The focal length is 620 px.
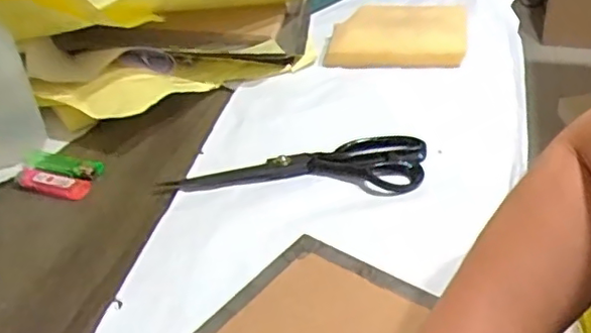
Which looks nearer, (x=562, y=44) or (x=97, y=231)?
(x=97, y=231)

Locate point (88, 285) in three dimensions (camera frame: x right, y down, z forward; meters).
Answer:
(-0.166, 0.095, 0.499)

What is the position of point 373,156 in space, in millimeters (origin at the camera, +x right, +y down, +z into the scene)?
(74, -9, 587)

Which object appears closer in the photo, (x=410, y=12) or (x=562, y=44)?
(x=410, y=12)

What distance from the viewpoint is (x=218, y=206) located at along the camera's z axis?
1.846 feet

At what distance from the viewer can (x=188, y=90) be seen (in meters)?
0.682

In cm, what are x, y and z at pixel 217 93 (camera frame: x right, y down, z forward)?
(-9.0, -8.5, 72.0)

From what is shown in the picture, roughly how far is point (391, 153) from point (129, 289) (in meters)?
0.266

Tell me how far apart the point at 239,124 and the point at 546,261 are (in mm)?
389

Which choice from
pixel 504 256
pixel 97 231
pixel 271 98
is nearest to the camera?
pixel 504 256

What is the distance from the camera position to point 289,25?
83.8 centimetres

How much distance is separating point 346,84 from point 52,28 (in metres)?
0.338

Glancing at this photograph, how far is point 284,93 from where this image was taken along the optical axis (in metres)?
0.721

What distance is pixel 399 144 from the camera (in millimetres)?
600

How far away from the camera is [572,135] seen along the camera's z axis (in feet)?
1.271

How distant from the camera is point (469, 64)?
0.740 metres

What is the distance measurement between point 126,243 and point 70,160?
13.7 centimetres

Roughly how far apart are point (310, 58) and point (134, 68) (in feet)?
0.692

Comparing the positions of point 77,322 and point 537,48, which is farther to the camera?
point 537,48

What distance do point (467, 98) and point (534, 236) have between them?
1.353ft

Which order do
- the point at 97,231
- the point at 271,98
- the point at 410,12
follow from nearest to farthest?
the point at 97,231
the point at 271,98
the point at 410,12

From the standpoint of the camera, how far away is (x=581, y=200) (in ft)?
1.178

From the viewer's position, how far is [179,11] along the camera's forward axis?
758 mm
